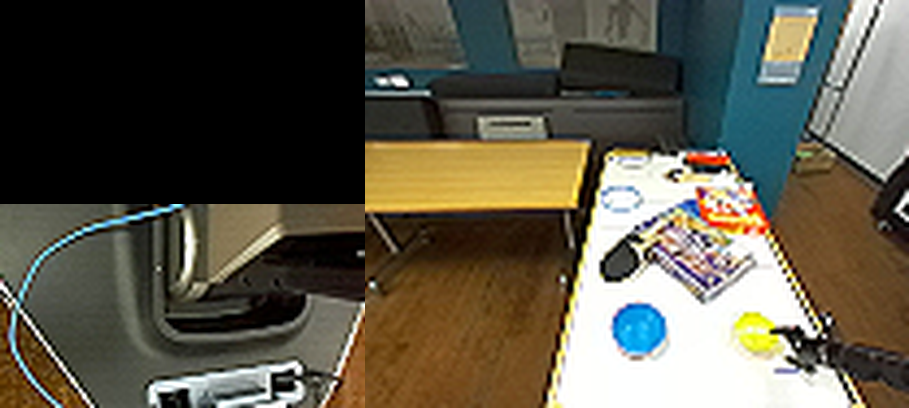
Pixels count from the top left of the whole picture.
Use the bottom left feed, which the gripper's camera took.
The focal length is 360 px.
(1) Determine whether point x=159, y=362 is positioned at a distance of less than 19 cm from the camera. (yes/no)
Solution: no
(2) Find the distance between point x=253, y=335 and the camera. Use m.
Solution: 0.429 m.
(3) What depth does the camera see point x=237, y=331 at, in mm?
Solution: Looks like 424 mm.
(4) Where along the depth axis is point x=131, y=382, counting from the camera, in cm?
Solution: Around 39.5 cm.
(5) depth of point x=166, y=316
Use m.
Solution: Its depth is about 0.445 m.
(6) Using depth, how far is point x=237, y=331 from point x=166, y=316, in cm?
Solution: 8.7 cm
